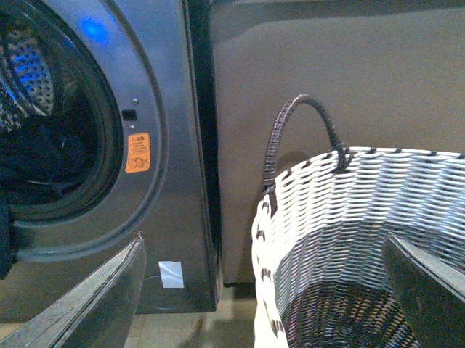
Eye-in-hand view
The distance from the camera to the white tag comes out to 523 millimetres.
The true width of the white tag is 42 millimetres.
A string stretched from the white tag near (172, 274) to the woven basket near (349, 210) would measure 324 millimetres.
